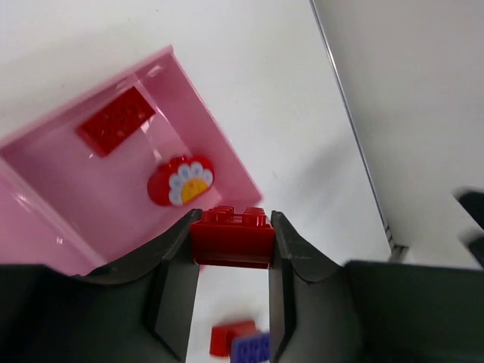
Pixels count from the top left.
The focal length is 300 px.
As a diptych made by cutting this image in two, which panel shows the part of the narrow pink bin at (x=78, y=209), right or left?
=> left
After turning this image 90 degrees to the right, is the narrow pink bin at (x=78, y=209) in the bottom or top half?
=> top
